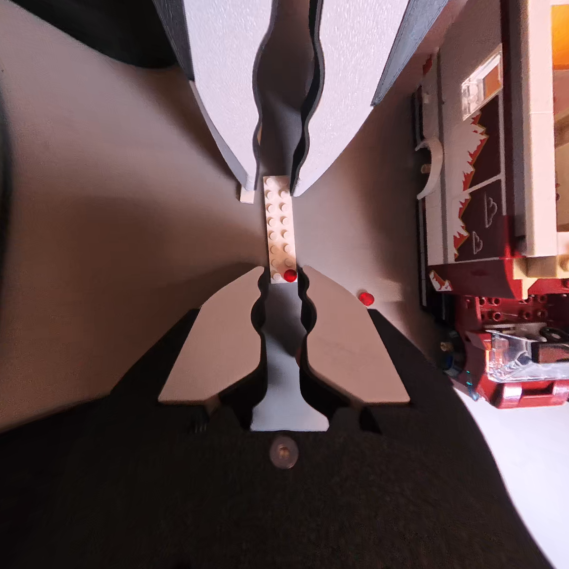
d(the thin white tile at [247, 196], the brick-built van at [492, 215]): 5 inches
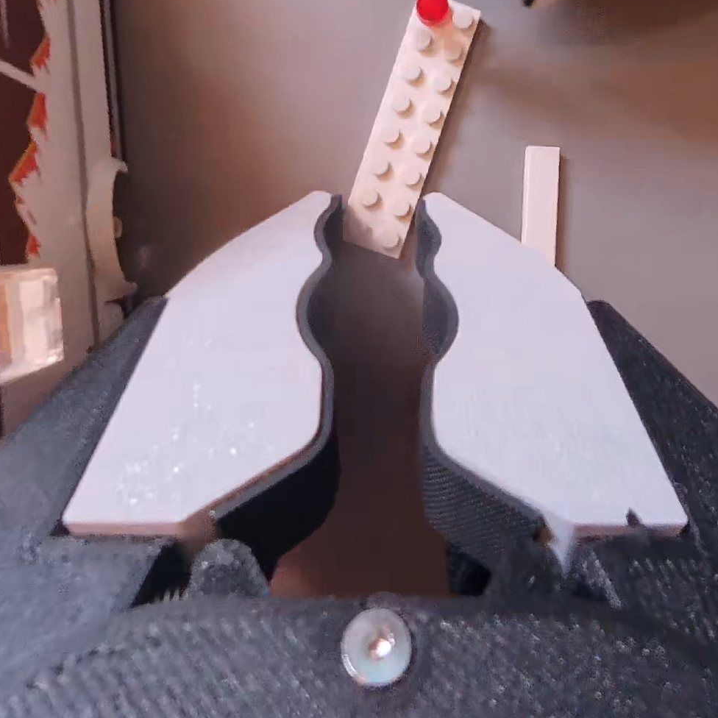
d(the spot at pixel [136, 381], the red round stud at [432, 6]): 4 inches
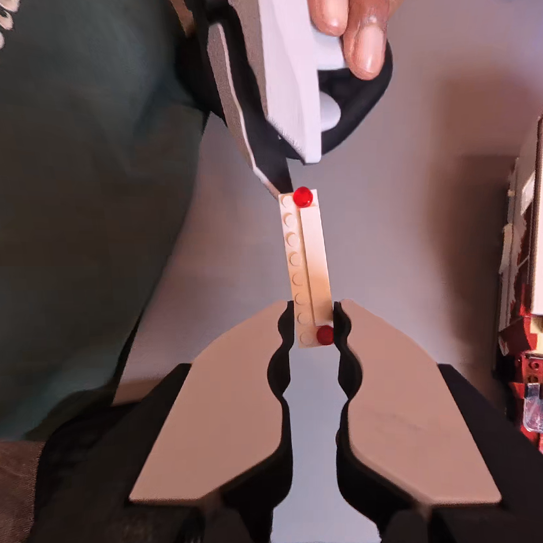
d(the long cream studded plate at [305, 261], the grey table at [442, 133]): 8 inches
